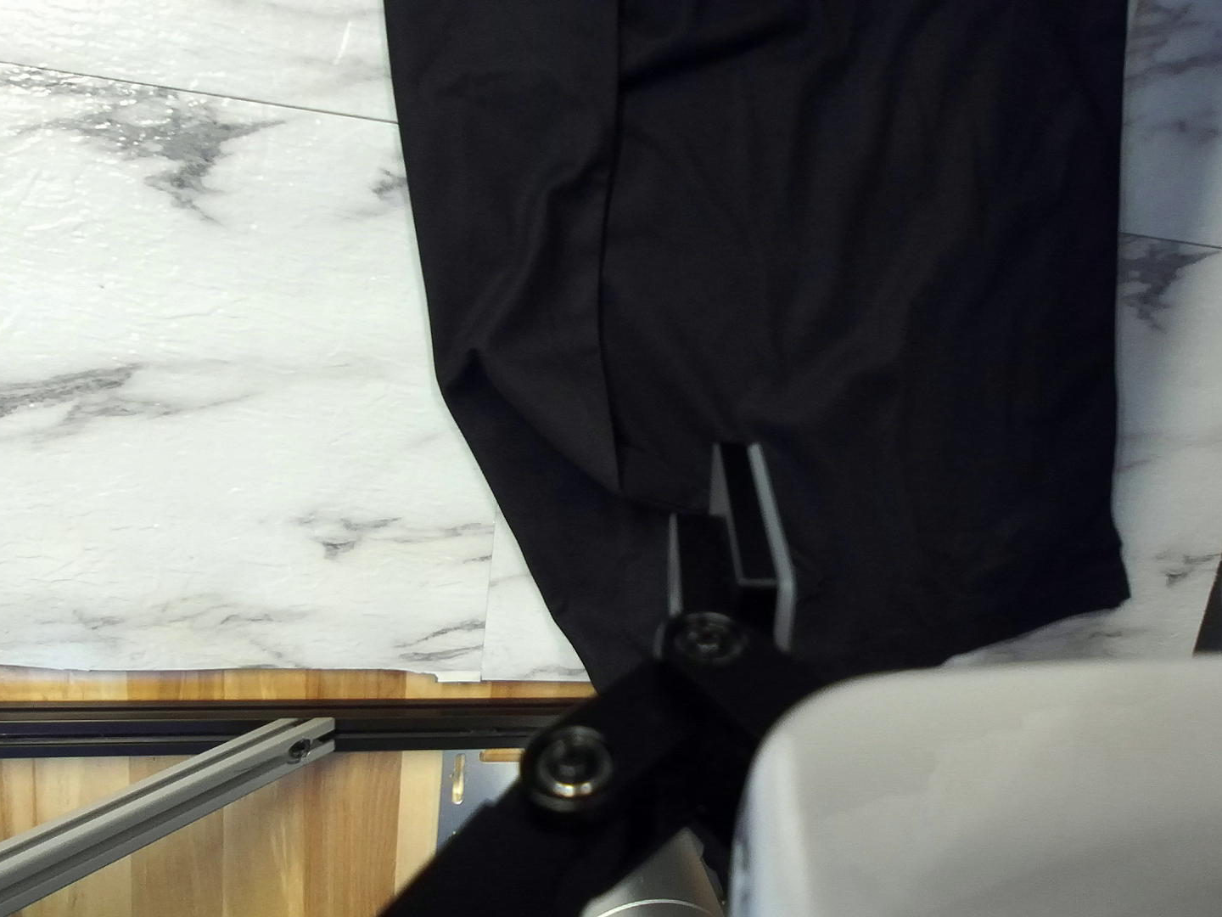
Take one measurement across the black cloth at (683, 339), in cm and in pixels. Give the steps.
True size ≈ 37.7 cm
Edge pixels: (432, 341), (1113, 338)
Size in the image = sqrt((1113 - 432)^2 + (341 - 338)^2) = 681 px
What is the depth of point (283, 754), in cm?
43.4
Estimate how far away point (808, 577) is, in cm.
50.5
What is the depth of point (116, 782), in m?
0.457
